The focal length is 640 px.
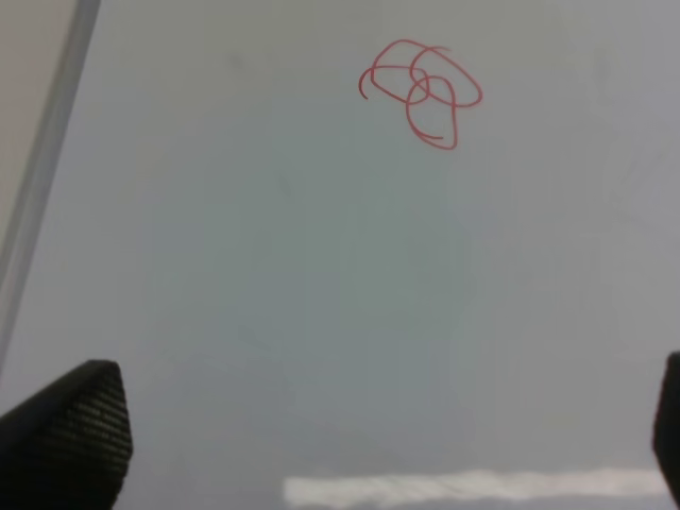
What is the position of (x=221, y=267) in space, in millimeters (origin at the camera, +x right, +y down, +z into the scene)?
(-75, 10, 414)

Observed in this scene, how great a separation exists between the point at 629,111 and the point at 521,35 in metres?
0.102

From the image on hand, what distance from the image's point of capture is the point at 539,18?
1.719 feet

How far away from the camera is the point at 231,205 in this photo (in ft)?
1.428

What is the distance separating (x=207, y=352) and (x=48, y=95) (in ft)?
0.766

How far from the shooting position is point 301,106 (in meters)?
0.474

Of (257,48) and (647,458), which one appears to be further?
(257,48)

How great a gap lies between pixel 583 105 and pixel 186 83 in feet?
0.969

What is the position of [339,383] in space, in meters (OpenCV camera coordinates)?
(0.000, 0.078, 0.382)

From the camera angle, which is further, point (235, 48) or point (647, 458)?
point (235, 48)

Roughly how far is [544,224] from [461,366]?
11.9 cm

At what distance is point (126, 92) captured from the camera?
0.475 metres

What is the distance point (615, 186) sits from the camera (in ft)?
1.489

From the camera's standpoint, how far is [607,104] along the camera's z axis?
0.486 meters

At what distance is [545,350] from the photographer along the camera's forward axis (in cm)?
39.7

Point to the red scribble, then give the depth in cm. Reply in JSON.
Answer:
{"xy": [420, 91], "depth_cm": 48.5}

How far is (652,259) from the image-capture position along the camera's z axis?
16.89 inches
